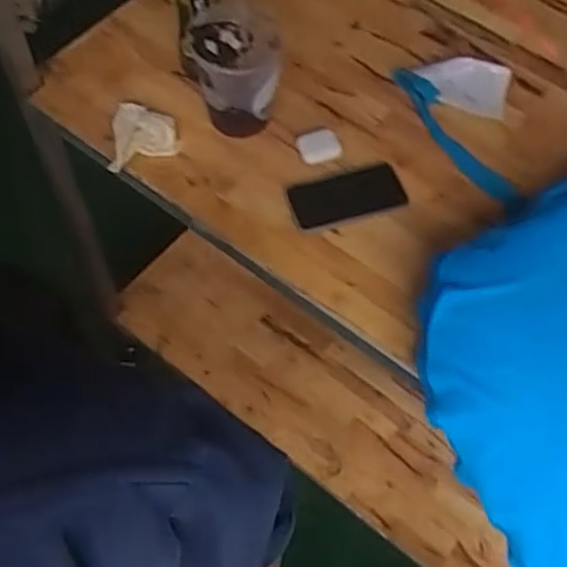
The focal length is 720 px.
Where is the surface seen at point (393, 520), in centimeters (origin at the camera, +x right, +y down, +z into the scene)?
(21.1, 45.2, 136.8)

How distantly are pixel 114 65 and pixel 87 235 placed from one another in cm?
34.6

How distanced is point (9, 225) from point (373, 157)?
2.337 ft

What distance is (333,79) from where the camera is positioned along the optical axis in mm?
1018

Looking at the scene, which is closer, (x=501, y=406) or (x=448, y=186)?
(x=501, y=406)

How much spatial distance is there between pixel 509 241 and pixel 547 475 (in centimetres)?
22.9

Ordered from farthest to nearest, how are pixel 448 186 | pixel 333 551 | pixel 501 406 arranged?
1. pixel 333 551
2. pixel 448 186
3. pixel 501 406

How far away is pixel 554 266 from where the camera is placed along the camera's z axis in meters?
0.70

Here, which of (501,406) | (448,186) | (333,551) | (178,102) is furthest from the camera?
(333,551)

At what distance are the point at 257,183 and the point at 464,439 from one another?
0.42 metres

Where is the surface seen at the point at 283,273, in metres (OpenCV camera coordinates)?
(0.000, -0.012, 0.848)

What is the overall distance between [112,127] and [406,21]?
18.79 inches

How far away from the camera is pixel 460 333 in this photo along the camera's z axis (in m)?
0.71

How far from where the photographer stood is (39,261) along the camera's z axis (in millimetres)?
1317

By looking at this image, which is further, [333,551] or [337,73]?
[333,551]

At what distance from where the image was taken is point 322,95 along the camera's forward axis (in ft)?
3.28

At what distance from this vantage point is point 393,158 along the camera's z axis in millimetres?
955

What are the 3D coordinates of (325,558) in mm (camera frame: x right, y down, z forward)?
(87, 566, 1472)

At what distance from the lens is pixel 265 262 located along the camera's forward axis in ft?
2.81

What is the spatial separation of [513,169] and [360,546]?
0.86 m

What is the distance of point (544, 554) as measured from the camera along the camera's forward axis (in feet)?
2.16

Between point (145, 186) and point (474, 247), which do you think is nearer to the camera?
point (474, 247)

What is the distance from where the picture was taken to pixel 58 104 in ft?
3.21
